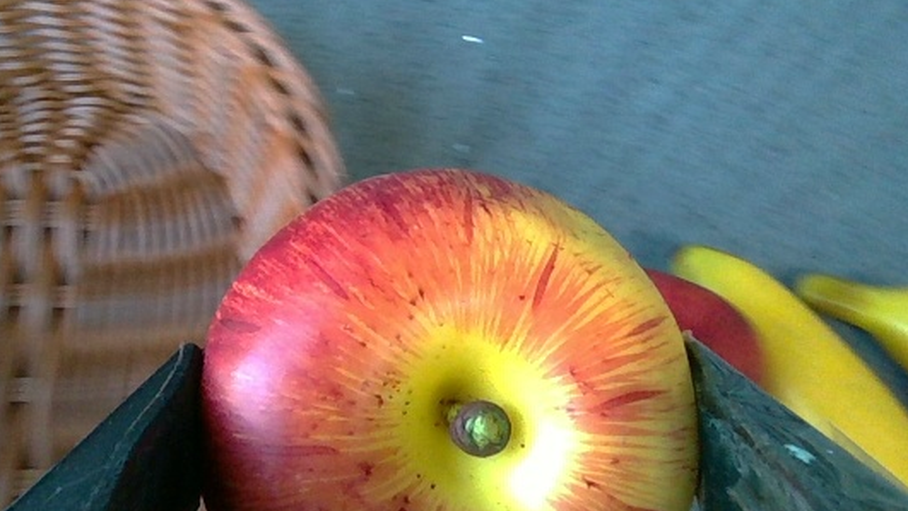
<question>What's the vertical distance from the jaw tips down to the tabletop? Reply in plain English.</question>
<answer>The drop is 15.8 centimetres.</answer>
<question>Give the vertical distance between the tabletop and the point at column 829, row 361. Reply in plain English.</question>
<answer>Its height is 3.3 centimetres.</answer>
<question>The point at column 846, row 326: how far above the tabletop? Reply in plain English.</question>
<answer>Its height is 0.0 centimetres.</answer>
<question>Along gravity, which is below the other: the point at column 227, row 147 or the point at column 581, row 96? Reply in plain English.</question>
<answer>The point at column 581, row 96 is lower.</answer>
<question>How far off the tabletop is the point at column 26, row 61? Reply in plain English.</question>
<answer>It's 4.0 centimetres up.</answer>
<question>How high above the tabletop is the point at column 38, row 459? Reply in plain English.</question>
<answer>Its height is 2.4 centimetres.</answer>
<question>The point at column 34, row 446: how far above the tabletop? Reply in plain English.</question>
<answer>It's 2.4 centimetres up.</answer>
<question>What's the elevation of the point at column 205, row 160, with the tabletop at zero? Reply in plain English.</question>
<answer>It's 2.1 centimetres up.</answer>
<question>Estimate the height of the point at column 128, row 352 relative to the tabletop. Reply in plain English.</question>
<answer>It's 2.3 centimetres up.</answer>
